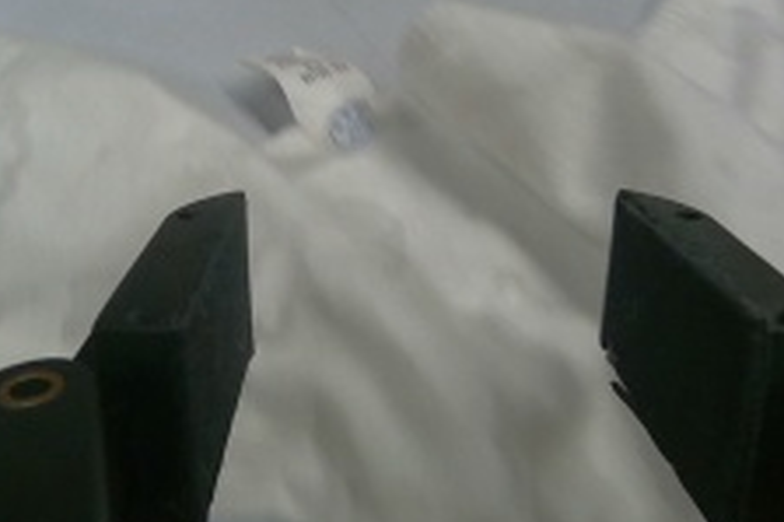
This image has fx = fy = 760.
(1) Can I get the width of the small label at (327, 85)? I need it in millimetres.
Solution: 18 mm
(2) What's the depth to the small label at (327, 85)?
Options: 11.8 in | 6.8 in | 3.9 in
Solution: 6.8 in
